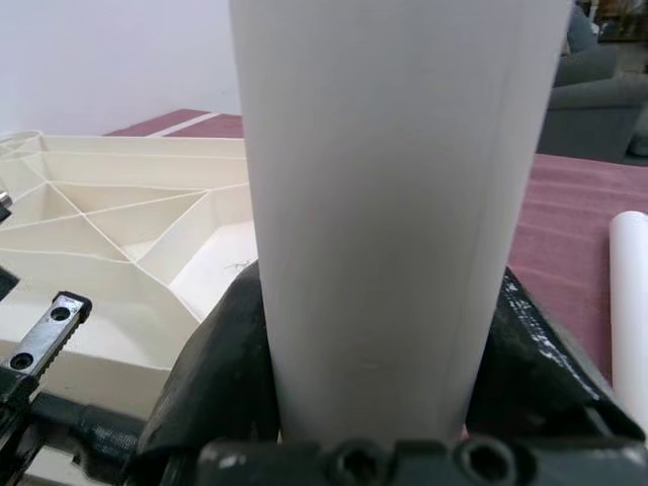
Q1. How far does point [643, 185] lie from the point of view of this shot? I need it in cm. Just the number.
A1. 39.8

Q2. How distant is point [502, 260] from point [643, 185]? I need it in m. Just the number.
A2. 0.448

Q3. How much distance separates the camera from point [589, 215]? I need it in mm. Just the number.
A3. 348

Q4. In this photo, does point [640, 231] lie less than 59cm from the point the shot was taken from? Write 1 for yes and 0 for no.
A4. 1

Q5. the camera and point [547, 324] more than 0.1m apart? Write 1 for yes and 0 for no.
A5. 0

